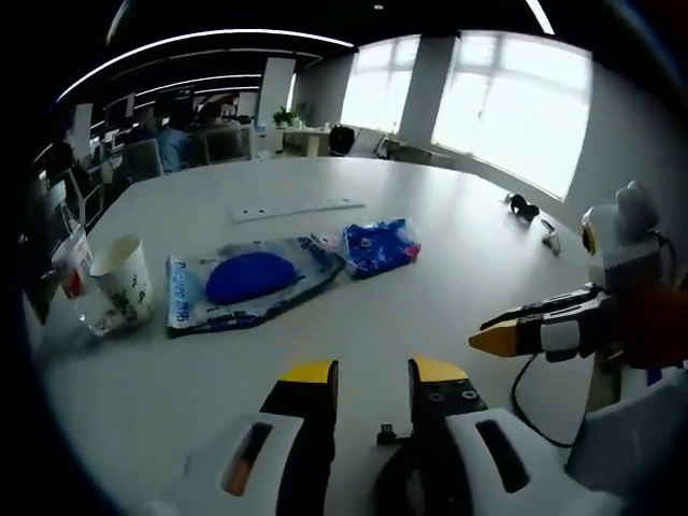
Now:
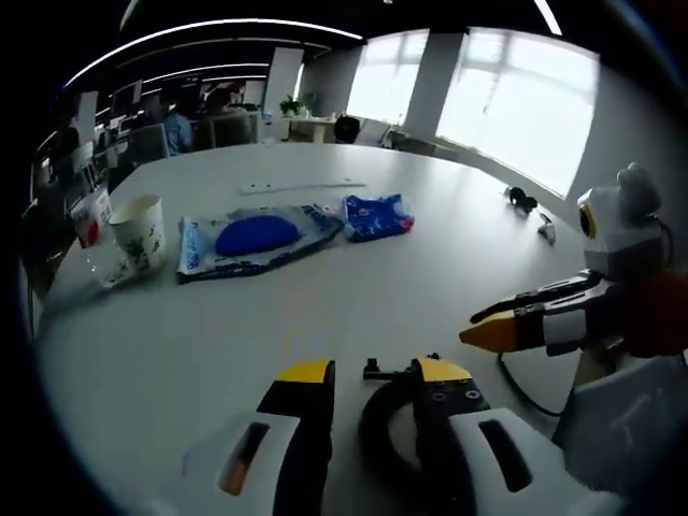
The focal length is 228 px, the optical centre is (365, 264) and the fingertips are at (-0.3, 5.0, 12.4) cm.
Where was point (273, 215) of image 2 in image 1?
[267, 252]
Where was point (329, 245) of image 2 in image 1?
[331, 286]
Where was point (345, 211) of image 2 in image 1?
[346, 244]
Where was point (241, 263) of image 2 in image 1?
[235, 314]
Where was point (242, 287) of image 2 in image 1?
[238, 339]
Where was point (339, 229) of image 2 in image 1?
[340, 267]
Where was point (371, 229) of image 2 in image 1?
[375, 263]
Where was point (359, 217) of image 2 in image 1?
[361, 249]
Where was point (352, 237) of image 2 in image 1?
[354, 274]
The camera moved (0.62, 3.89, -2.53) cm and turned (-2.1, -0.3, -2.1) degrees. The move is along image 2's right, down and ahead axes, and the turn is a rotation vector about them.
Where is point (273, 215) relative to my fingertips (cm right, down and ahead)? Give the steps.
In image 1: (267, 252)
Lens distortion: too large to triangulate
Estimated depth: about 31.3 cm
Right of the camera: about -13.6 cm
Down from the camera: about -7.3 cm
Offset = (right, down, depth) - fingertips = (-13.6, -7.3, 31.3) - (-0.3, 5.0, 12.4) = (-13.3, -12.3, 18.9) cm
Between the fingers? no
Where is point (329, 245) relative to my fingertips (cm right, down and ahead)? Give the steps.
In image 1: (331, 286)
Lens distortion: small
With the camera's turn undone = (331, 286) rotated by (2.1, 0.3, 2.1) degrees = (332, 276)
Parallax in y = 276 - 245 = 31 px
Pixels from centre = 276 - 264 = 12 px
Depth = (focal length * move down - pixels from centre * move ahead) / parallax = (228 * 3.89 - 12 * (-2.53)) / 31 = (886.92 - (-30.36)) / 31 = 917.28 / 31 = 29.6 cm
Right of the camera = (x - centre x) * depth / focal length = (329 - 365) * 29.6 / 228 = -4.7 cm
Down from the camera = (y - centre y) * depth / focal length = (245 - 264) * 29.6 / 228 = -2.5 cm
Offset = (right, down, depth) - fingertips = (-4.7, -2.5, 29.6) - (-0.3, 5.0, 12.4) = (-4.4, -7.5, 17.2) cm
Between the fingers? no
